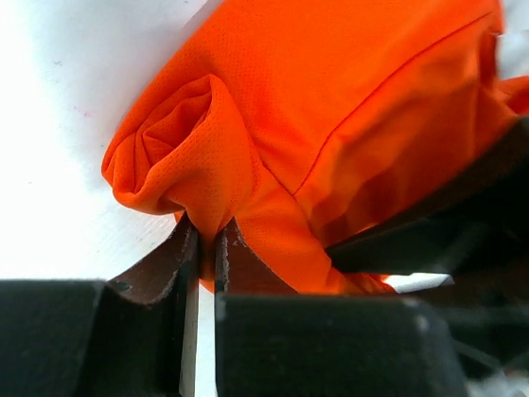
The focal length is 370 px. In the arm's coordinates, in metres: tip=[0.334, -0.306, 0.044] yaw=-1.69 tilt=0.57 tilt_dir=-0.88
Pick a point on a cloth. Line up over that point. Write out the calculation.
Cloth: pixel (337, 90)
Spot straight below the gripper: (187, 182)
Gap right in the image: about 0.072 m
Gap up in the image: about 0.040 m
Image right, in the arm's axes = (cos(yaw), sin(yaw)) = (cos(-1.69), sin(-1.69)) = (-0.119, -0.993)
Image up, in the arm's axes = (-sin(yaw), cos(yaw)) = (0.993, -0.119)
Move = gap right * image right + gap up * image up = 0.072 * (-0.119, -0.993) + 0.040 * (0.993, -0.119) = (0.031, -0.076) m
New position = tip + move = (0.334, -0.306) + (0.031, -0.076) = (0.365, -0.382) m
Distance to move = sqrt(0.031^2 + (-0.076)^2) = 0.082 m
Lined up already (within 0.02 m)? 0.082 >= 0.02, so no
